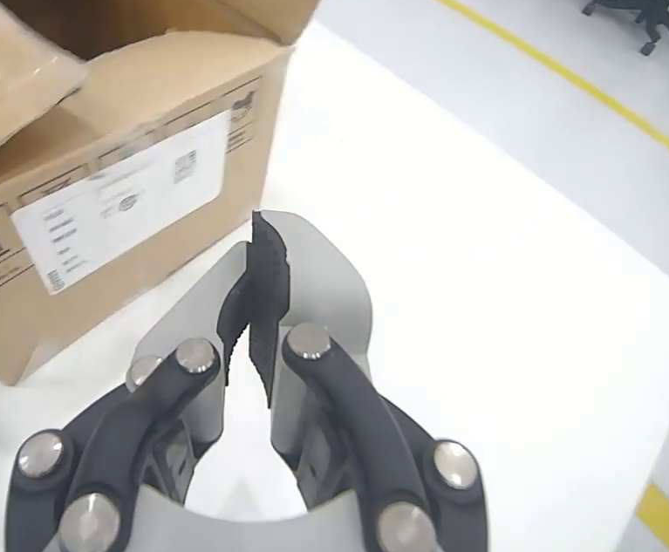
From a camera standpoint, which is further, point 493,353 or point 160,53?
point 493,353

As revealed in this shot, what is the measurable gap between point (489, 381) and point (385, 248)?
135 mm

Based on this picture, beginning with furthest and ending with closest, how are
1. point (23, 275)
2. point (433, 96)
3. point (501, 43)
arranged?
point (501, 43) > point (433, 96) > point (23, 275)

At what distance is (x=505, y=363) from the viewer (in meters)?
0.36

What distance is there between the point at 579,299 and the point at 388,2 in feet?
6.47

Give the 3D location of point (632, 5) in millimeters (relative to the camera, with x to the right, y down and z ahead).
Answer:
(1641, -1470, 2359)

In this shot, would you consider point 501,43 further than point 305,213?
Yes

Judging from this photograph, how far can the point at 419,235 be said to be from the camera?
408 mm

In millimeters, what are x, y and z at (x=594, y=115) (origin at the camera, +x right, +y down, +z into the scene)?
(1061, -655, 1828)

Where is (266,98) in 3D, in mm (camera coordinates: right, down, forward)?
(-42, -107, 244)

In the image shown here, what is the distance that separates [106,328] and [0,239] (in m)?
0.14

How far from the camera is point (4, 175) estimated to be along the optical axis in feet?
0.47

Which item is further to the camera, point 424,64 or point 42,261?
point 424,64

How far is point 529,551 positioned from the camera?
0.30 meters

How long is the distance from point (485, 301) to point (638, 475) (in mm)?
167

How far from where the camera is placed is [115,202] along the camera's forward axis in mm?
204

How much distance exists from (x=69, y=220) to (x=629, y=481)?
16.67 inches

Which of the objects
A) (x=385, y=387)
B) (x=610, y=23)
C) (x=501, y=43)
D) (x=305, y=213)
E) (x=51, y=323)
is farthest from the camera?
(x=610, y=23)

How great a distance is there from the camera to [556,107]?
178.8 cm

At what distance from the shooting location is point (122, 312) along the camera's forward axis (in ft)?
0.96

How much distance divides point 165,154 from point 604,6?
3.06 metres

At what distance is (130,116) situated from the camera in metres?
0.18

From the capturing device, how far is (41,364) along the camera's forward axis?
256 millimetres
